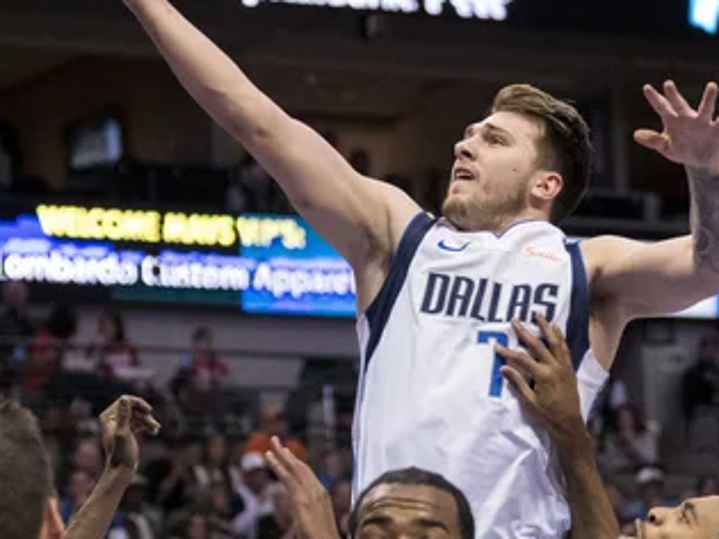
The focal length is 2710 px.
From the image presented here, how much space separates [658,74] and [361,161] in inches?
137

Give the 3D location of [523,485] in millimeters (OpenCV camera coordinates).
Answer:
(359, 471, 5916)

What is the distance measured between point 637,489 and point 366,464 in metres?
14.3

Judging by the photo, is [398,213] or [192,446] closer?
[398,213]

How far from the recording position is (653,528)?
19.7 feet

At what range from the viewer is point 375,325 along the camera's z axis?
6065 millimetres

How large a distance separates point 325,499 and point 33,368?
14770 mm

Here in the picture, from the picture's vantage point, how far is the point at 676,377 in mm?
24512

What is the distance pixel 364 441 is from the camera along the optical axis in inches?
235

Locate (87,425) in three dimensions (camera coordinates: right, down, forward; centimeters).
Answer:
(-185, 106, 1842)

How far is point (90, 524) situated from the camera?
611cm

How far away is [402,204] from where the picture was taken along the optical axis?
6107 mm

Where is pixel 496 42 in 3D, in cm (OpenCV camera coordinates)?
(137, -227, 2713)

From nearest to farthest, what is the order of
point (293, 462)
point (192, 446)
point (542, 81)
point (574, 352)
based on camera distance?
point (293, 462) → point (574, 352) → point (192, 446) → point (542, 81)

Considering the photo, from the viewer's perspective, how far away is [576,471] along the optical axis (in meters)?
5.95

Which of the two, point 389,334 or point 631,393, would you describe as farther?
point 631,393

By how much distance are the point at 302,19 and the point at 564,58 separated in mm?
3853

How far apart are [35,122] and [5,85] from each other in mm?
501

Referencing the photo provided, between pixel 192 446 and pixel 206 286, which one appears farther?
pixel 206 286

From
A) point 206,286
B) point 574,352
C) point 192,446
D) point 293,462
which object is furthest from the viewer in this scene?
point 206,286

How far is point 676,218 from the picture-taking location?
84.7 ft

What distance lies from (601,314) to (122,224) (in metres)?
17.4

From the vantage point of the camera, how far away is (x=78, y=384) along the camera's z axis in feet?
65.2
